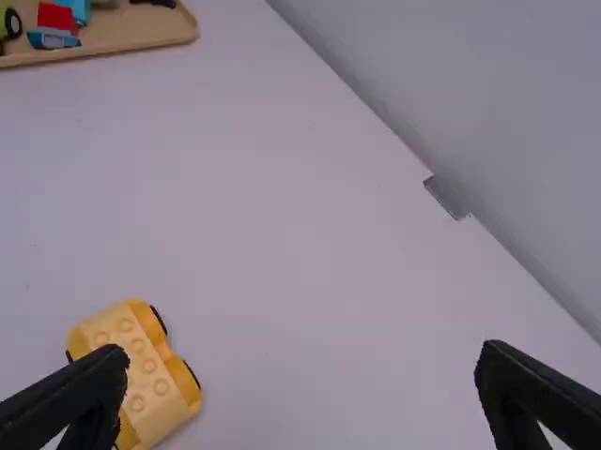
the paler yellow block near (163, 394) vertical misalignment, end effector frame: Down by 12 cm.
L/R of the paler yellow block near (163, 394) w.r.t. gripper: Left.
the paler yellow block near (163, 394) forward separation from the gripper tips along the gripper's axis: 9 cm.
